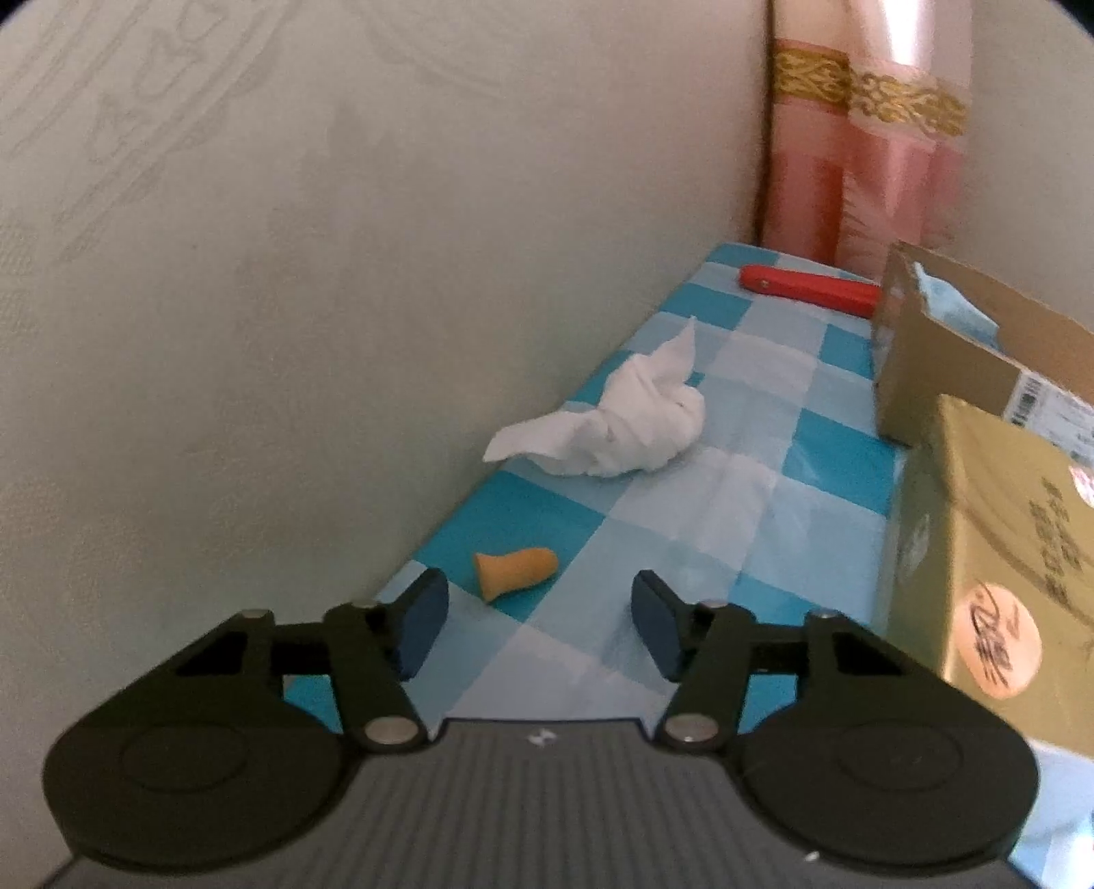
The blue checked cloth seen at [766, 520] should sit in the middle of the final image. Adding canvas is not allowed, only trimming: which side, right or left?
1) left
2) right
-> 1
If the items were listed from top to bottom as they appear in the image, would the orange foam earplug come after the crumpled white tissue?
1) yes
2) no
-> 1
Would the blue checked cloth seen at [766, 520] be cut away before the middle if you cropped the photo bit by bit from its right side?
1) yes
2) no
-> 1
